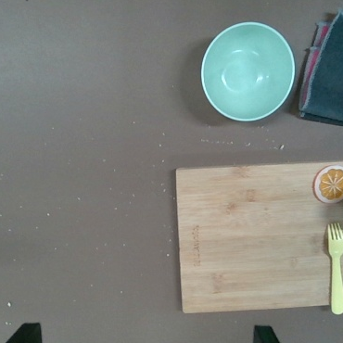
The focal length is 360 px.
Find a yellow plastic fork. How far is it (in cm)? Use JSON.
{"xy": [337, 268], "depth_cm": 56.6}
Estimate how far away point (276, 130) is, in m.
0.53
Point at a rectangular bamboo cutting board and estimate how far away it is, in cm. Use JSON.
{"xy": [266, 239], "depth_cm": 55.7}
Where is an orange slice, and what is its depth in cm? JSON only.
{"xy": [331, 183], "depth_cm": 53.2}
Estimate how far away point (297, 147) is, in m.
0.54
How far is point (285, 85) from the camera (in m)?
0.47
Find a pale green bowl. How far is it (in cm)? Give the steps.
Location: (247, 70)
Edges: (247, 22), (247, 120)
Size in the image = 120 - 22 = 98 px
Physical size ≈ 12.3 cm
Depth = focal length × physical size / size in the image = 360 × 12.3 / 98 = 45.2 cm
